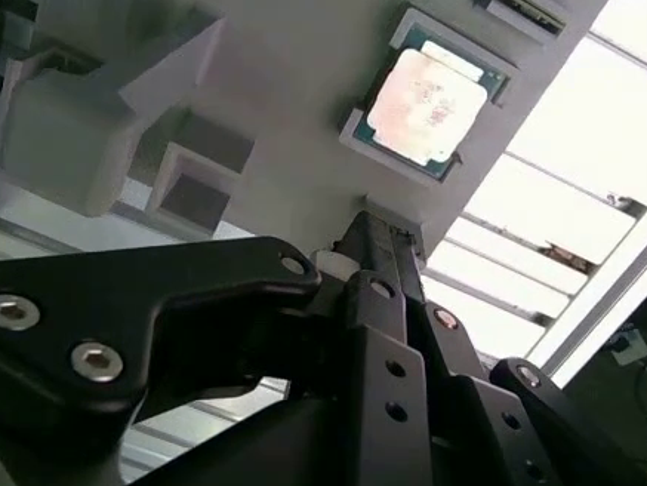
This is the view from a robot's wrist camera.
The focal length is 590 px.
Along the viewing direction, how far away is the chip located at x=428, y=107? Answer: 26.1 centimetres.
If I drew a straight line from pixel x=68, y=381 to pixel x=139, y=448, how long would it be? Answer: 37.9 centimetres.
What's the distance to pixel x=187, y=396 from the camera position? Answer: 10.1 centimetres.
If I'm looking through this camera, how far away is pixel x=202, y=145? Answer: 26.2 centimetres.
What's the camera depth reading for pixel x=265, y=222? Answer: 31.0 centimetres.
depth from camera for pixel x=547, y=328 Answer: 34.0 centimetres.
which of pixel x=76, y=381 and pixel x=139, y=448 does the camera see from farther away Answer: Pixel x=139, y=448.
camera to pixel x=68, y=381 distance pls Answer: 6.6 centimetres.
